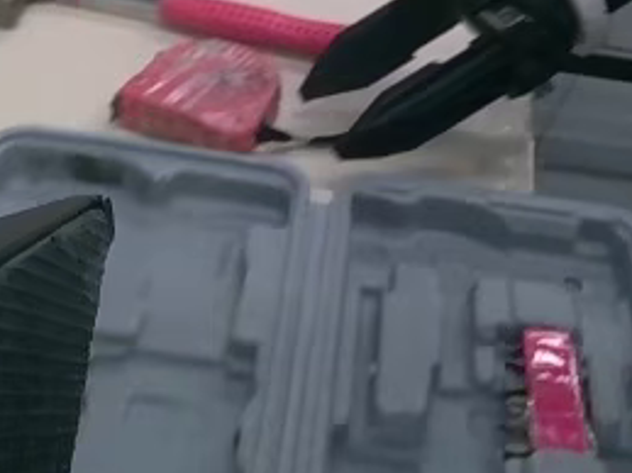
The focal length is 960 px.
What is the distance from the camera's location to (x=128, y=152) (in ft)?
1.168

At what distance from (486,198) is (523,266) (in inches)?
1.13

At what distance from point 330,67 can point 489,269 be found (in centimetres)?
11.6

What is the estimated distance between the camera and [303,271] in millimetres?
326

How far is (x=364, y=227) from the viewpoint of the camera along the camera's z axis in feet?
1.158

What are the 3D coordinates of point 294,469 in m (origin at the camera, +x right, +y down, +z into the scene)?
(-0.006, 0.063, 0.270)

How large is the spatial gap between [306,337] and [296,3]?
228 mm

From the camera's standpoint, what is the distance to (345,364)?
30.1cm

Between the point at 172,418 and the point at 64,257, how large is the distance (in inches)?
8.03

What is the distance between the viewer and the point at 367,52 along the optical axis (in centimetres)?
39.7

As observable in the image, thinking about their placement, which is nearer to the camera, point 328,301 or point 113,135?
point 328,301

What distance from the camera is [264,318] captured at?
1.019 feet

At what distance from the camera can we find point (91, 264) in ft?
0.315

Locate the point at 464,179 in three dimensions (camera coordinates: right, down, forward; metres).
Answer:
(0.060, -0.024, 0.390)

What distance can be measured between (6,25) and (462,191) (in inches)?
8.76

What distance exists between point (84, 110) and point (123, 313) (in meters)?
0.120

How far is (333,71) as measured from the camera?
1.323 ft

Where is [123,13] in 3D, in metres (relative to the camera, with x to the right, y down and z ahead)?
(-0.092, -0.106, 0.453)

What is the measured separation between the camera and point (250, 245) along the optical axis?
0.331 m
